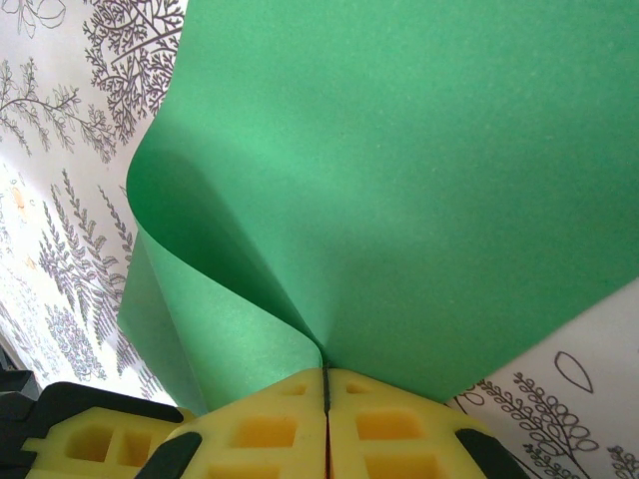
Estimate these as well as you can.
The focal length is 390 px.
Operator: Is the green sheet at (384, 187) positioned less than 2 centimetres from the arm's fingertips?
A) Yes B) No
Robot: B
